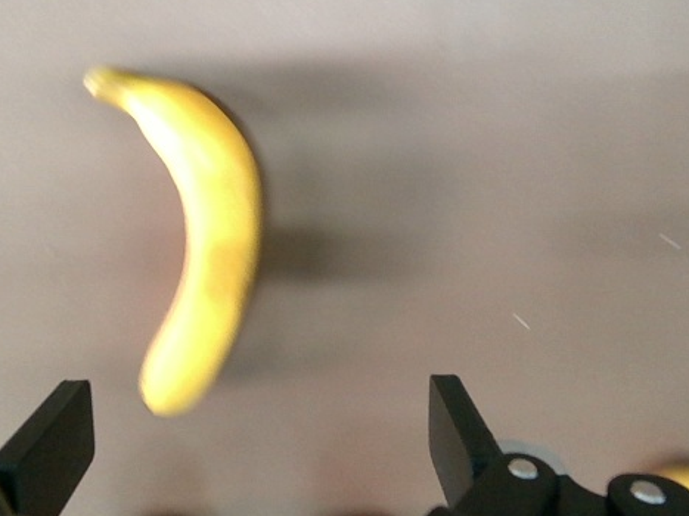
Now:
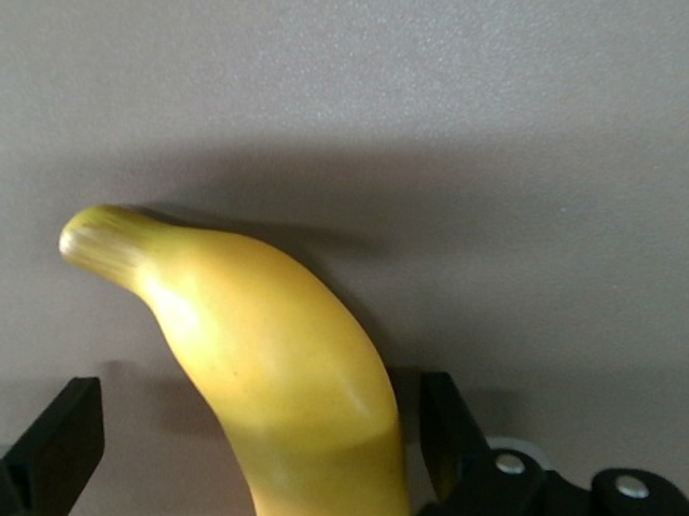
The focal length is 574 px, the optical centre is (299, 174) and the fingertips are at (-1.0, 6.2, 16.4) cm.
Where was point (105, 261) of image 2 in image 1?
[109, 94]
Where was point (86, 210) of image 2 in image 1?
[96, 67]
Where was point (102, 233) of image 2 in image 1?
[107, 80]
